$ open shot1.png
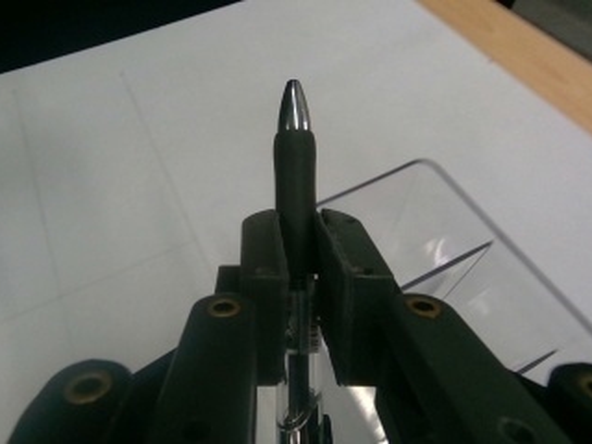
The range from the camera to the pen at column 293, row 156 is 0.10 meters.
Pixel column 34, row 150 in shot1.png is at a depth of 0.30 meters.
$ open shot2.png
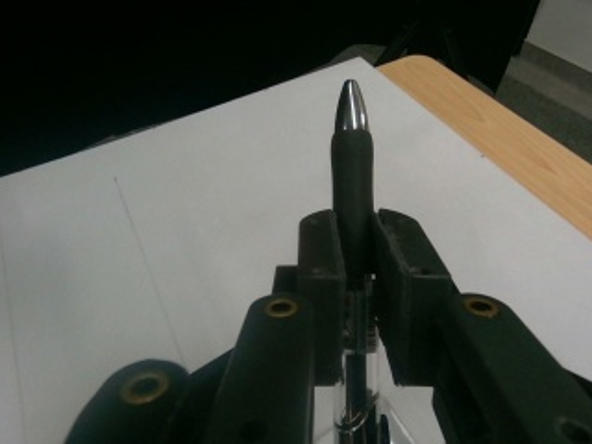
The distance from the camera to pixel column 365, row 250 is 0.10 meters.
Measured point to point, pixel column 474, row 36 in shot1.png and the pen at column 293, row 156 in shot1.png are 0.41 meters apart.
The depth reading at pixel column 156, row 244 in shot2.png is 0.32 meters.
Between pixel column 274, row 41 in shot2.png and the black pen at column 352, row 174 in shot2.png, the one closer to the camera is the black pen at column 352, row 174 in shot2.png.
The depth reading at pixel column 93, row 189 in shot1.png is 0.28 meters.
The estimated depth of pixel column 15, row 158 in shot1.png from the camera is 0.30 meters.
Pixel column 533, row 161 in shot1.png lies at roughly 0.31 meters from the camera.
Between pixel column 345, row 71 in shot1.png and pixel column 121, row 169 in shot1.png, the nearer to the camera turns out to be pixel column 121, row 169 in shot1.png.
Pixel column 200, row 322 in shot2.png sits 0.27 meters from the camera.
